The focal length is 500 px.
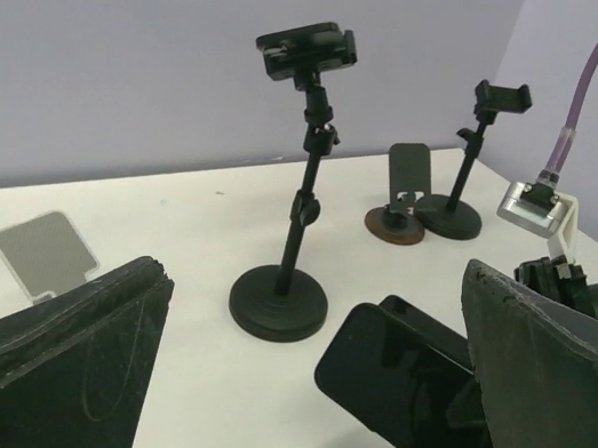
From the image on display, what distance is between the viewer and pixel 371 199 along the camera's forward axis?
809 mm

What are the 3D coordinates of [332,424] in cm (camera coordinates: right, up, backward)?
(3.1, -18.4, -45.8)

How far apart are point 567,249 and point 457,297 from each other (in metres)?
0.325

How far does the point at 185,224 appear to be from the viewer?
0.672 meters

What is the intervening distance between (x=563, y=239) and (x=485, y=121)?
40.4cm

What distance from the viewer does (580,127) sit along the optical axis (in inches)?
33.69

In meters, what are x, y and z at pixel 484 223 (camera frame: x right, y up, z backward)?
(0.308, 0.001, -0.808)

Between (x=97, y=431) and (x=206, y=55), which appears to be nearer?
(x=97, y=431)

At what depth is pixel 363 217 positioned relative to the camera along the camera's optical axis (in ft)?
2.492

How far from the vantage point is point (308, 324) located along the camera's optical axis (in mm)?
539

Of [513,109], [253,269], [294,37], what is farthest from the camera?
[513,109]

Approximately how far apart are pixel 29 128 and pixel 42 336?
0.672 meters

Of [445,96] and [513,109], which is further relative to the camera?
[445,96]

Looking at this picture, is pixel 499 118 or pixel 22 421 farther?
pixel 499 118

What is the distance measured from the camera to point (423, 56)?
0.891 meters

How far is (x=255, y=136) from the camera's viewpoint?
832 millimetres

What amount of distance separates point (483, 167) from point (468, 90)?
161 mm

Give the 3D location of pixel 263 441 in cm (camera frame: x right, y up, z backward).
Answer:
(-3.0, -18.8, -43.5)

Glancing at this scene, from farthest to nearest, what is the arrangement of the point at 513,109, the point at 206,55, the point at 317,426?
the point at 206,55, the point at 513,109, the point at 317,426

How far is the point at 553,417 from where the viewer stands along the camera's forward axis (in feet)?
0.275

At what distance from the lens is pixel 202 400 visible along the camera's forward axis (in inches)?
18.04

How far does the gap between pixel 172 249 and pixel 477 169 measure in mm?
642

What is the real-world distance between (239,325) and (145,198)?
268 millimetres
